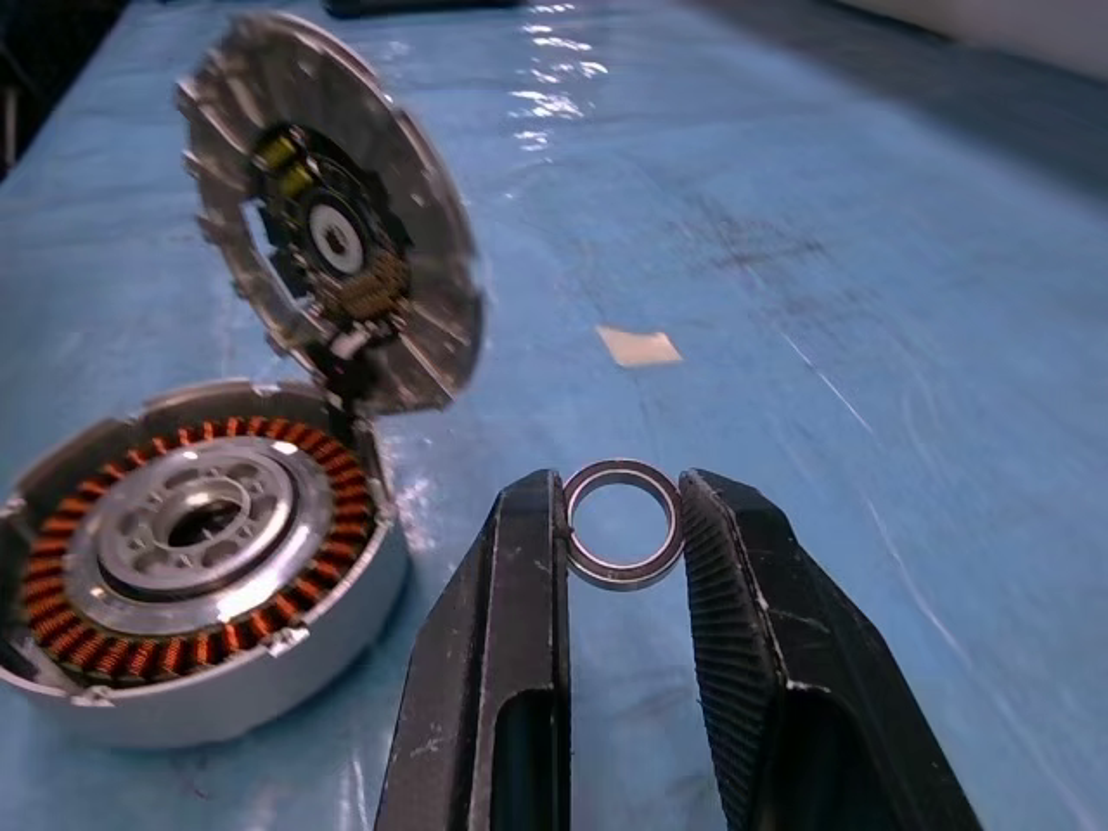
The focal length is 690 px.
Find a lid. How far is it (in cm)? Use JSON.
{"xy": [359, 286], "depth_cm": 16.0}
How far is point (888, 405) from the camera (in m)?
0.243
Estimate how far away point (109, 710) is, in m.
0.131
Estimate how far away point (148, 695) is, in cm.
13.0
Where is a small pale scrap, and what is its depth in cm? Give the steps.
Pixel: (632, 350)
Edges: (606, 345), (678, 353)
Apparent size = sqrt((678 - 606)^2 + (353 - 345)^2) = 72 px
Physical size: about 2.8 cm
Depth = focal length * physical size / apparent size = 690 * 2.8 / 72 = 26.8 cm
